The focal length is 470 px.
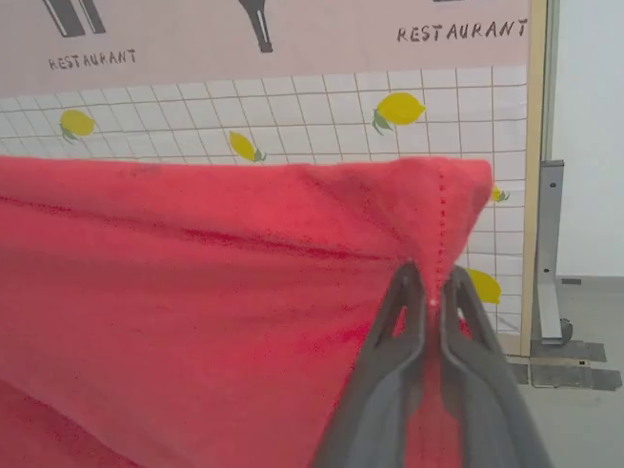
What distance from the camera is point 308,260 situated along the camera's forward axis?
13.3 cm

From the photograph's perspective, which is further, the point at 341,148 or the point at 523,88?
the point at 341,148

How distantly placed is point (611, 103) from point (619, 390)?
1.759 ft

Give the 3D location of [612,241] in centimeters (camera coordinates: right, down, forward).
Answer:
(62.9, 1.7, 88.8)

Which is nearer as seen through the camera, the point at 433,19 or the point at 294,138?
the point at 433,19

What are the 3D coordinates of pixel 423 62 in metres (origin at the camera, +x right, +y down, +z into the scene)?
(0.157, -0.243, 0.648)

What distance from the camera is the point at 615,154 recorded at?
30.88 inches

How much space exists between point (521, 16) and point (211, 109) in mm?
506

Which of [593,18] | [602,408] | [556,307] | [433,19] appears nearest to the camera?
[433,19]

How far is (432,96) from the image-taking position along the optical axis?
673mm

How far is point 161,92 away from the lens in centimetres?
84.4

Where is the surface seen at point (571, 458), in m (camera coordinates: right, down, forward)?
(0.437, 0.387, 0.728)

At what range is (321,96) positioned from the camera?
739 mm

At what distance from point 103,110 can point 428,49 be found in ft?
1.92

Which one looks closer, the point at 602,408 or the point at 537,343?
the point at 602,408

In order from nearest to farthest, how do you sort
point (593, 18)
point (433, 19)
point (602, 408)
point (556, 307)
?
point (433, 19), point (593, 18), point (602, 408), point (556, 307)

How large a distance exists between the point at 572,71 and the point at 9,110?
40.40 inches

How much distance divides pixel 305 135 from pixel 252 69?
0.13 meters

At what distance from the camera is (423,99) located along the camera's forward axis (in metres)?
0.68

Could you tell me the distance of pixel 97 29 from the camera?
0.81 metres

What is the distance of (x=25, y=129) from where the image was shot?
1.01m

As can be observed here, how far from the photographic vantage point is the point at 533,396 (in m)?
0.84

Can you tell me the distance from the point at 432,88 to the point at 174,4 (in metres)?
0.40
